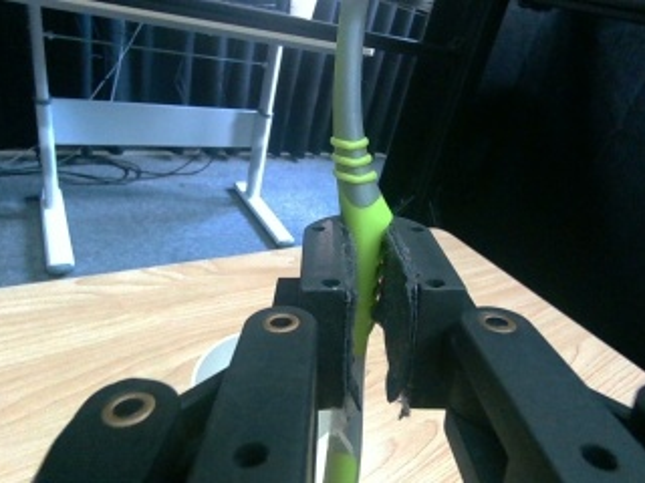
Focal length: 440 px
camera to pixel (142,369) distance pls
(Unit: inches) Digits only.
12.4

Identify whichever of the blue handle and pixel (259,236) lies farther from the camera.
Not in frame.

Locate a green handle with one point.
(357,190)

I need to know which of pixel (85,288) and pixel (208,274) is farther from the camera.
pixel (208,274)

